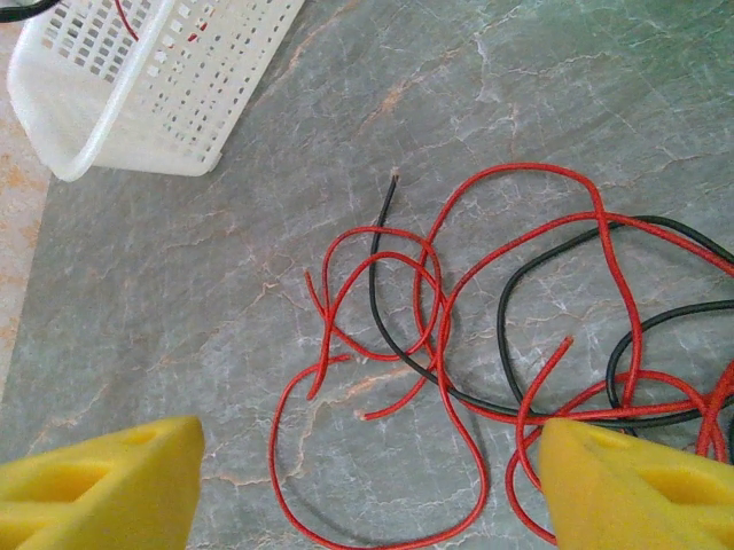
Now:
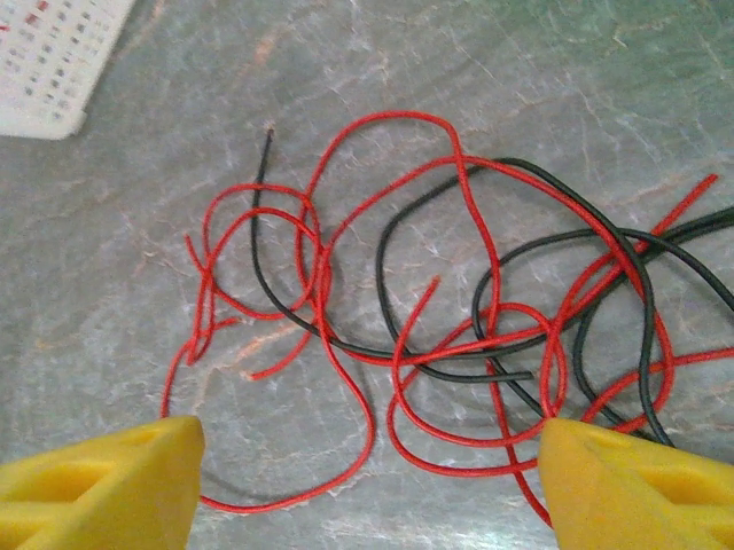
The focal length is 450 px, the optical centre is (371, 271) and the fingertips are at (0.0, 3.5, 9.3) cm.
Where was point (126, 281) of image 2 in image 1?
[246, 309]
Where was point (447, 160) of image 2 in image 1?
[584, 216]
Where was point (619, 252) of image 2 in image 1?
out of view
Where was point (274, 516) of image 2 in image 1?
out of view
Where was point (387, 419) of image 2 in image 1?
[504, 479]
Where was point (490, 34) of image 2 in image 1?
[632, 87]
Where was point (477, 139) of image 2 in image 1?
[615, 194]
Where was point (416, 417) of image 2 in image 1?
[538, 481]
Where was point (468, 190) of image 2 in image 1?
[610, 249]
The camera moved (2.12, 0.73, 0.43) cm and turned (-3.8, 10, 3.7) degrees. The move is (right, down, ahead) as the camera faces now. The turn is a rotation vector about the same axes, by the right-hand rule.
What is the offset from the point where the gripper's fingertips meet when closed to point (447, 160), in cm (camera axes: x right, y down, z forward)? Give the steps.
In image 1: (584, 216)
Lens distortion: small
With the camera's turn undone = (584, 216) rotated by (3.8, -10, -3.7) degrees = (492, 179)
Disparity in x = 492 - 447 = 45 px
Pixels from centre = 492 - 371 = 121 px
Depth = (focal length × move right - pixels from centre × move ahead) / disparity = (450 × 2.12 - 121 × 0.43) / 45 = (954 - 52.03) / 45 = 901.97 / 45 = 20.0 cm
Right of the camera = (x - centre x) × depth / focal length = (447 - 371) × 20.0 / 450 = 3.4 cm
Down from the camera = (y - centre y) × depth / focal length = (160 - 271) × 20.0 / 450 = -4.9 cm
Offset = (right, down, depth) - fingertips = (3.4, -4.9, 20.0) - (0.0, 3.5, 9.3) = (3.4, -8.4, 10.7) cm
Between the fingers? no
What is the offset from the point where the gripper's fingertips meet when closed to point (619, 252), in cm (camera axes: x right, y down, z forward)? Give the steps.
In image 1: out of view, so can't triangulate
Estimated depth ≈ 16.6 cm
Right of the camera = (x - centre x) × depth / focal length = (619 - 371) × 16.6 / 450 = 9.1 cm
Down from the camera = (y - centre y) × depth / focal length = (252 - 271) × 16.6 / 450 = -0.7 cm
Offset = (right, down, depth) - fingertips = (9.1, -0.7, 16.6) - (0.0, 3.5, 9.3) = (9.1, -4.2, 7.3) cm
Between the fingers? no
